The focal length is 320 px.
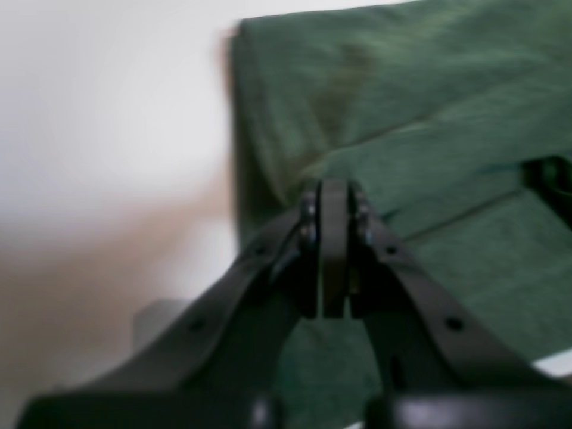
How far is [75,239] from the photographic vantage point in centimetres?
19.8

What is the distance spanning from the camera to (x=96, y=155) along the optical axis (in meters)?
0.196

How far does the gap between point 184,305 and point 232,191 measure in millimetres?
72

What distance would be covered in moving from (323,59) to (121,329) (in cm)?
19.2

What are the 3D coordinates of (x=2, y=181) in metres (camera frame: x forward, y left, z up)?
(0.199, 0.155, 0.018)

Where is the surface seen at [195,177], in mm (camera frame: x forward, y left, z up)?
(194, 51, 21)

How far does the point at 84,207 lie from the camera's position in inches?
7.76

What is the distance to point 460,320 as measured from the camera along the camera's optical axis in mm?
60

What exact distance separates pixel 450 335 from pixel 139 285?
18.2 cm

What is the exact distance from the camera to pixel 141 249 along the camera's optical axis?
0.645ft

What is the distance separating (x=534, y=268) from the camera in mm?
181

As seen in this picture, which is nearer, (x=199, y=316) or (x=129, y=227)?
(x=199, y=316)

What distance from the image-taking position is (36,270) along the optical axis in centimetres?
19.9

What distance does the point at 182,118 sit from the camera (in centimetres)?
19.3

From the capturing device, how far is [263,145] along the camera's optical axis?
178 mm

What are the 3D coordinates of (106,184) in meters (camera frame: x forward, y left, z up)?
(0.196, 0.099, 0.017)

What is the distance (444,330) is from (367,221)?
0.042 meters

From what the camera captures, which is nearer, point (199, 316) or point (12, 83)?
point (199, 316)

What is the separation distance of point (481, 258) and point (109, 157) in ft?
0.735

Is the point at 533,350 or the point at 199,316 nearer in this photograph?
the point at 199,316

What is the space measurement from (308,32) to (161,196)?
0.126 metres
